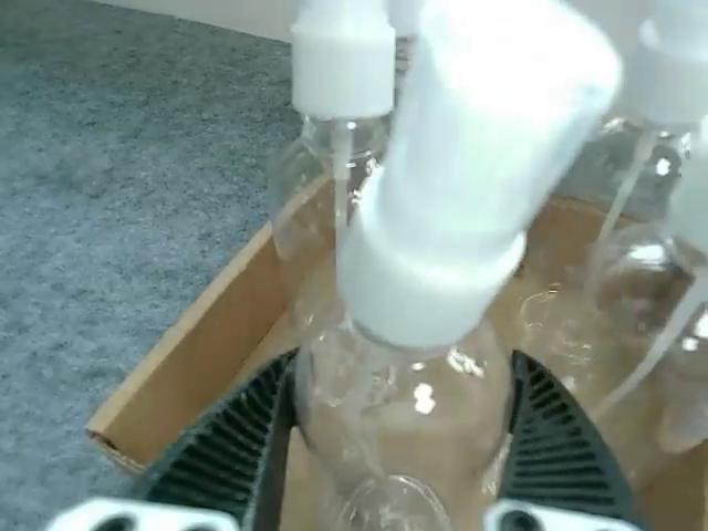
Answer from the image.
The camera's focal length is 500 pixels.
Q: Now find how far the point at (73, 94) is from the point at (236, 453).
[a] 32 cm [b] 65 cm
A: [a] 32 cm
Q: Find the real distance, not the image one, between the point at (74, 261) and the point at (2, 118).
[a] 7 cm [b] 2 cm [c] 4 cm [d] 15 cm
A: [d] 15 cm
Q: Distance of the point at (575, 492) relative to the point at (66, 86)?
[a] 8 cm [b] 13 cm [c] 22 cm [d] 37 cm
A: [d] 37 cm
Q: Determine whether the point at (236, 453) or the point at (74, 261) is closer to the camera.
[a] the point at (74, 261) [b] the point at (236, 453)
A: [b] the point at (236, 453)
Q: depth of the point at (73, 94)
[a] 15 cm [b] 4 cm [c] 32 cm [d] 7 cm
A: [c] 32 cm
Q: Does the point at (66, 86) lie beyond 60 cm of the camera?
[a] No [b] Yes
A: [a] No
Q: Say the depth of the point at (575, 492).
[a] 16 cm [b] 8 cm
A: [b] 8 cm
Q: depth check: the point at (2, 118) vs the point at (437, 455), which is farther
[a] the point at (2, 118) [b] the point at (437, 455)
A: [a] the point at (2, 118)
